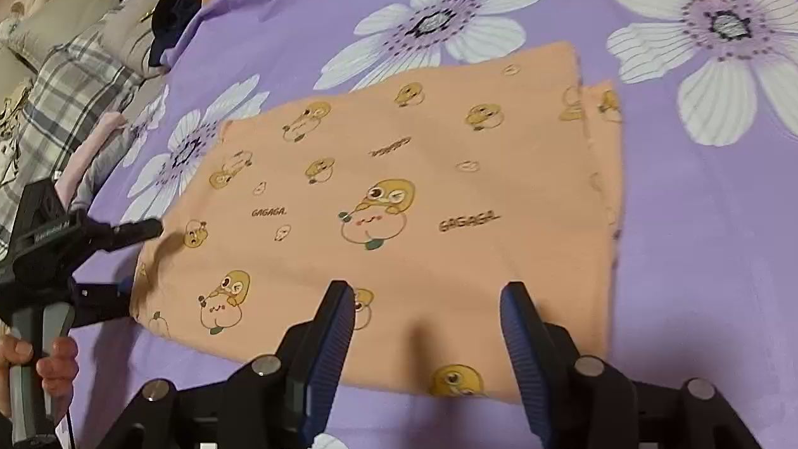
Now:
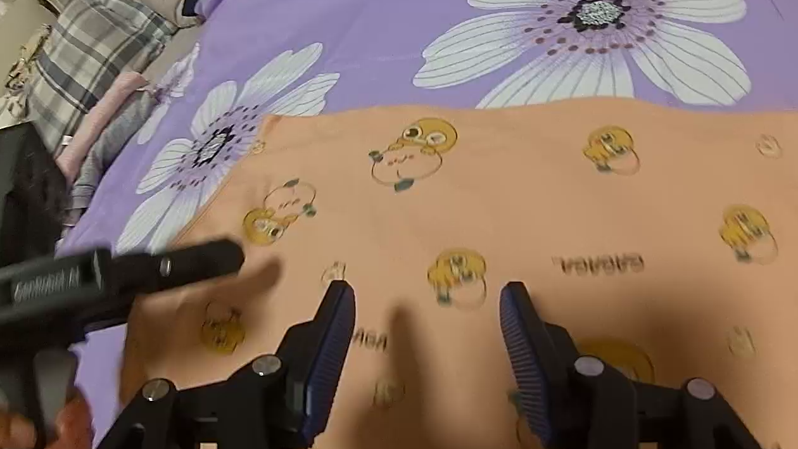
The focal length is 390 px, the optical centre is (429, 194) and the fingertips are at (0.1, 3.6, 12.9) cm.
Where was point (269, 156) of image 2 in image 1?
[225, 145]
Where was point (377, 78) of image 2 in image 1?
[292, 90]
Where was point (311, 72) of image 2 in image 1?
[252, 94]
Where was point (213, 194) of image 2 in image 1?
[188, 180]
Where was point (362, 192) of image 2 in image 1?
[277, 149]
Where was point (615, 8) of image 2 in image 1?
[445, 17]
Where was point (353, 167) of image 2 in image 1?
[273, 139]
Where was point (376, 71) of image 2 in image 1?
[292, 86]
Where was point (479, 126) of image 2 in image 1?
[344, 101]
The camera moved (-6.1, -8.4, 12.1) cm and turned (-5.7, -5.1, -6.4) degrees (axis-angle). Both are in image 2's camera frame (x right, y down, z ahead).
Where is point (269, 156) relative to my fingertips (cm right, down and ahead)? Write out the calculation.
Same point in image 1: (225, 145)
Lens distortion: too large to triangulate
Estimated depth ≈ 25.3 cm
Right of the camera ≈ -11.1 cm
Down from the camera ≈ -2.7 cm
Offset = (right, down, depth) - fingertips = (-11.1, -2.7, 25.3) - (0.1, 3.6, 12.9) = (-11.2, -6.3, 12.4) cm
Would closing now pinch that exact spot? no
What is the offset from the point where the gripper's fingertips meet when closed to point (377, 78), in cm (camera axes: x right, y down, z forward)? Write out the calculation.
Same point in image 1: (292, 90)
Lens distortion: too large to triangulate
Estimated depth ≈ 27.6 cm
Right of the camera ≈ -3.9 cm
Down from the camera ≈ -8.5 cm
Offset = (right, down, depth) - fingertips = (-3.9, -8.5, 27.6) - (0.1, 3.6, 12.9) = (-4.0, -12.1, 14.7) cm
Would closing now pinch that exact spot? no
